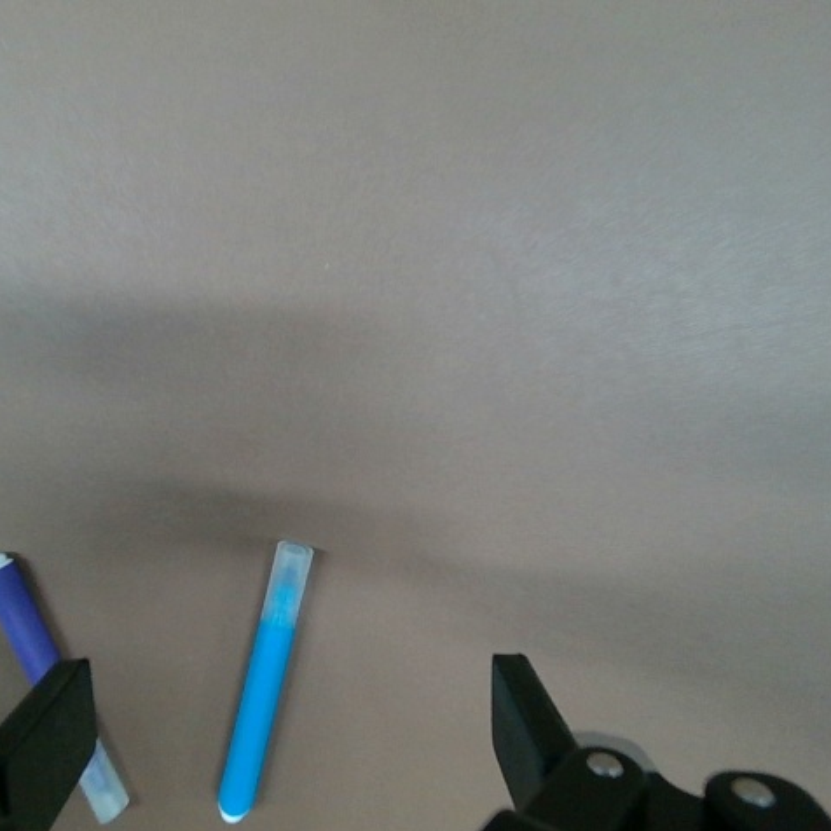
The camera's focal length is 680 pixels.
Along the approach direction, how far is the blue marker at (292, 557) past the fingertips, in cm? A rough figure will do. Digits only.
12

